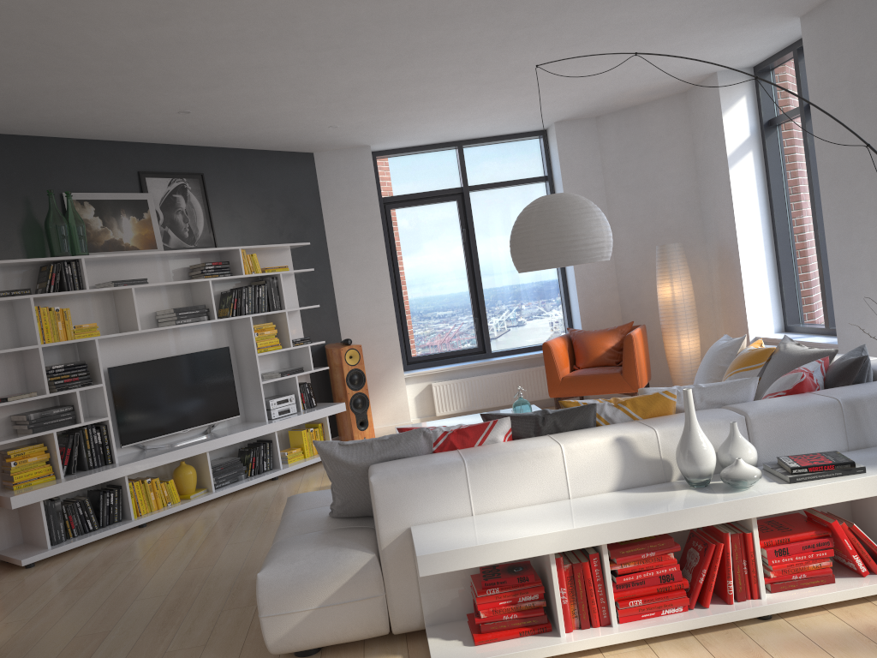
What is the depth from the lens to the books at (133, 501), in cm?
567.7
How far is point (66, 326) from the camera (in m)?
5.537
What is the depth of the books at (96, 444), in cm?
564.4
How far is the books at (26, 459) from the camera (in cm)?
531.7
